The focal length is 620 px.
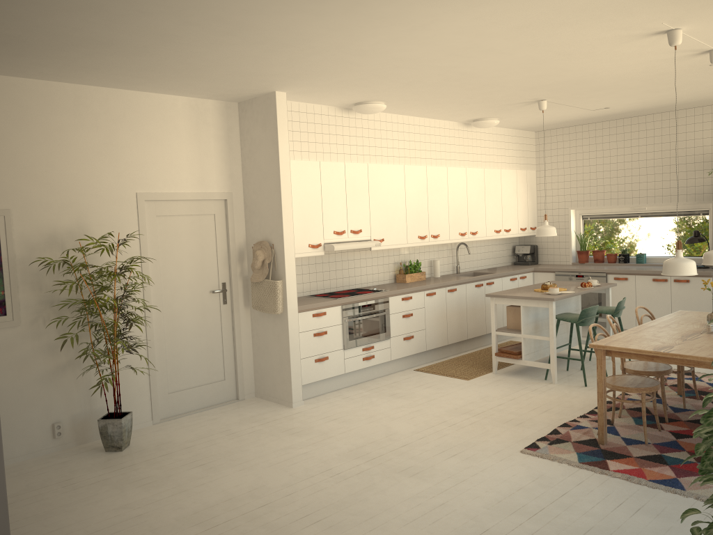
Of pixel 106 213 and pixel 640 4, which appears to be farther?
pixel 106 213

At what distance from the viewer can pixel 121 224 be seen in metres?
5.21

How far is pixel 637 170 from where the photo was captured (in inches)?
321

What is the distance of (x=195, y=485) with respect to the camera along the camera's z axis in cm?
411

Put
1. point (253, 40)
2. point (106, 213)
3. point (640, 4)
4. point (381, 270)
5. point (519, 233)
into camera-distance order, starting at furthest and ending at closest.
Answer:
point (519, 233)
point (381, 270)
point (106, 213)
point (253, 40)
point (640, 4)

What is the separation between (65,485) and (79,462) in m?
0.42

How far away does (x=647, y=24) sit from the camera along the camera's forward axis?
4.06 metres

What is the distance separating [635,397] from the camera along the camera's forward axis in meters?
5.49

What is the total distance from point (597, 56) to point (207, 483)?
4292 mm

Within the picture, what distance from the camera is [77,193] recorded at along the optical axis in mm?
4958

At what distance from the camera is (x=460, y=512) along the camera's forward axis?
356 cm

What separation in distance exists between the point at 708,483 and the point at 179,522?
2.78 metres

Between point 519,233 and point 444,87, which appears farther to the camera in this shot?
point 519,233

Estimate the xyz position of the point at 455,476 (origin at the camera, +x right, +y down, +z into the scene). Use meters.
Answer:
(0.65, 1.40, 4.05)

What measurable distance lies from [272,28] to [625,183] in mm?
6104

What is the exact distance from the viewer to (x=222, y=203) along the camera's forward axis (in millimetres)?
5914

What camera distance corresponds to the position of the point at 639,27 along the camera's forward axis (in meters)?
4.12

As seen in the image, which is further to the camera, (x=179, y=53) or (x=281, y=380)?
(x=281, y=380)

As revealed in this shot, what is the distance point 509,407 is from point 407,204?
9.02ft

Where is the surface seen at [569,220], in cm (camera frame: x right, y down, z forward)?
(306, -61, 889)

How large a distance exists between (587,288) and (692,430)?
7.24 feet

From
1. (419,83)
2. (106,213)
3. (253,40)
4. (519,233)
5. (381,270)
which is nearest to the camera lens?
(253,40)

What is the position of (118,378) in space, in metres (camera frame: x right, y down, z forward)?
(-1.87, 0.91, 4.87)
